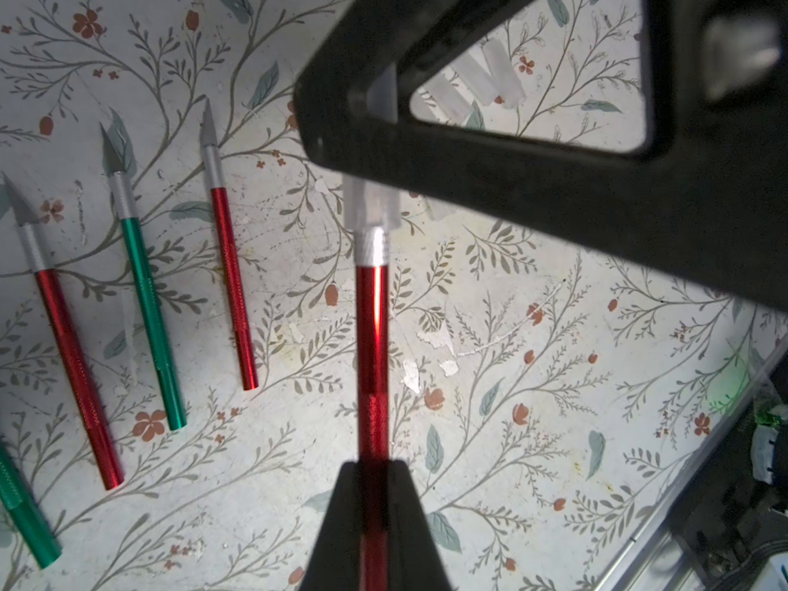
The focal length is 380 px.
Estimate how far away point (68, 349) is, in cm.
16.5
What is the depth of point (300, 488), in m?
0.192
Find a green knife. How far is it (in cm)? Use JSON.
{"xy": [117, 143], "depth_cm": 18.3}
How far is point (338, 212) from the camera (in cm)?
20.9
